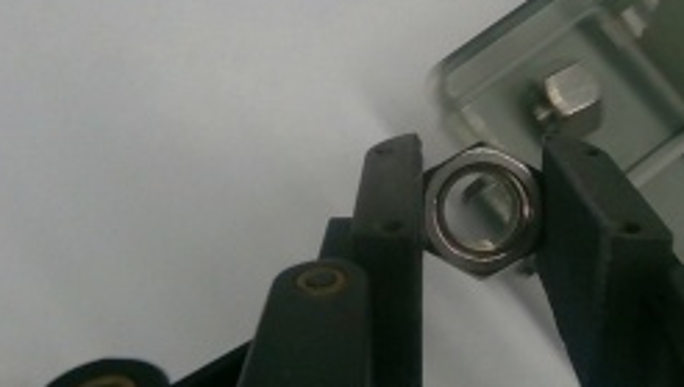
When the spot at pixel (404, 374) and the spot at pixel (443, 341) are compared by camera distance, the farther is the spot at pixel (443, 341).
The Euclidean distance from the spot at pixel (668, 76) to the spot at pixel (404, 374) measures 5.3 inches.
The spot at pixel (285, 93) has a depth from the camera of 7.3 inches.
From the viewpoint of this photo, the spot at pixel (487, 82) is 6.8 inches away.
